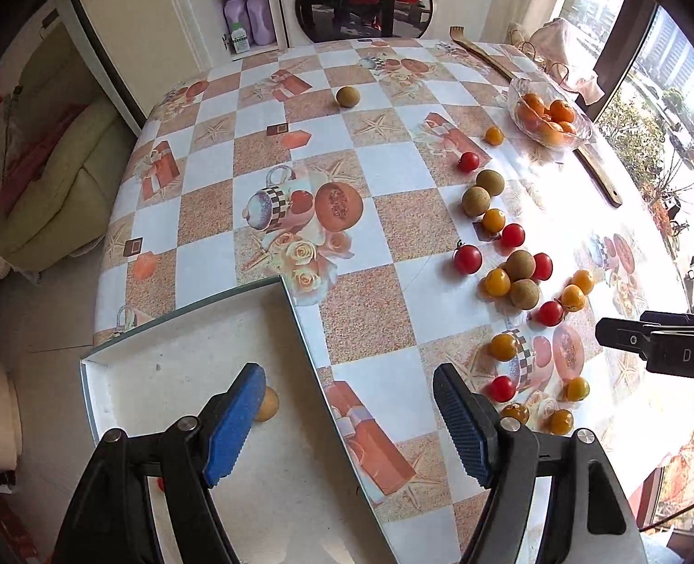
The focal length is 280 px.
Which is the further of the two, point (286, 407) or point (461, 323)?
point (461, 323)

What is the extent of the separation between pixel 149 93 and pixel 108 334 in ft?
2.84

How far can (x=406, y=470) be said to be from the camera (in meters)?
0.16

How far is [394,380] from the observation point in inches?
7.31

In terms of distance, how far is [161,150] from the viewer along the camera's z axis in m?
0.28

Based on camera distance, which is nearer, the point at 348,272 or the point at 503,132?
the point at 348,272

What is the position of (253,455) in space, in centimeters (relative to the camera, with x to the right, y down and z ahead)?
(-6.6, 12.1, 16.3)

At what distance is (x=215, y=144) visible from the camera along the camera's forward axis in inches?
10.85

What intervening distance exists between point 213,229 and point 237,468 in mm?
200

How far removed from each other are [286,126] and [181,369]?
0.27 m

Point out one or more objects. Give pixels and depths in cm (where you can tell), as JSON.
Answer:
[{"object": "small bottle", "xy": [240, 39]}, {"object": "tray", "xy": [301, 520], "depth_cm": 14.5}]

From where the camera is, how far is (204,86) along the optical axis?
1.088 ft

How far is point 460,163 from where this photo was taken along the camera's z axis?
241mm

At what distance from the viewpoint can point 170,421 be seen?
17.0cm

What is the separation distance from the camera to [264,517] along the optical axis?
0.14m

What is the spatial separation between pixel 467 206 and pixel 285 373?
196mm

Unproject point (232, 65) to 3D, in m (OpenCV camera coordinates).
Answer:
(-0.199, -0.380, 0.353)

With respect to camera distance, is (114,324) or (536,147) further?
(536,147)
